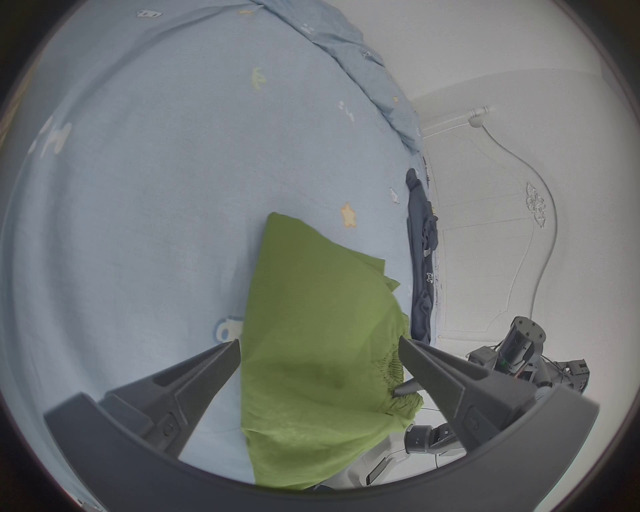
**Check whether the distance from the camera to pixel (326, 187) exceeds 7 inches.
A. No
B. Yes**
B

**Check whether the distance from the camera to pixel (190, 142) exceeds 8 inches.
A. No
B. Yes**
A

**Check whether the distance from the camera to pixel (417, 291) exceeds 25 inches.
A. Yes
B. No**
B

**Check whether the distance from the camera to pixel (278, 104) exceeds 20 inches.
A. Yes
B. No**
B

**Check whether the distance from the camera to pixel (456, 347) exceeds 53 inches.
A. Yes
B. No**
B

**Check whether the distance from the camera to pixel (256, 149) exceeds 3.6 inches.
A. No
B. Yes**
B

